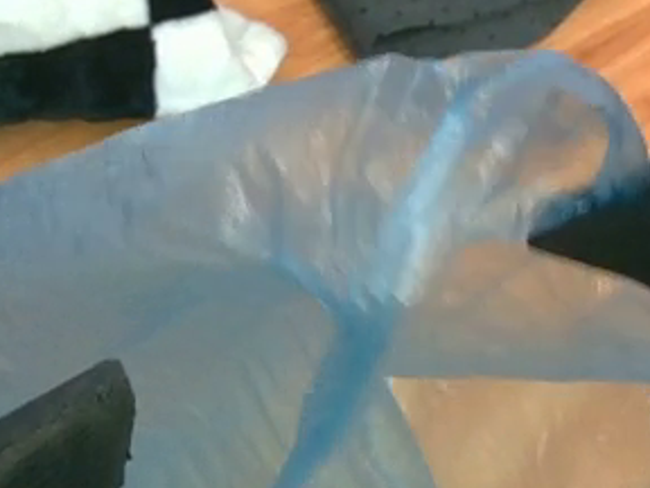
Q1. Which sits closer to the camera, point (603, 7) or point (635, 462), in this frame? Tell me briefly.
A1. That would be point (635, 462).

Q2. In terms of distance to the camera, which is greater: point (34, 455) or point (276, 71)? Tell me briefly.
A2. Point (276, 71) is the farther one.

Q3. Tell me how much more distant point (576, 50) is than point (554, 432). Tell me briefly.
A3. Around 0.111 m deeper.

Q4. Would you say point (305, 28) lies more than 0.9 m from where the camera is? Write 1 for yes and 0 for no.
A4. 0

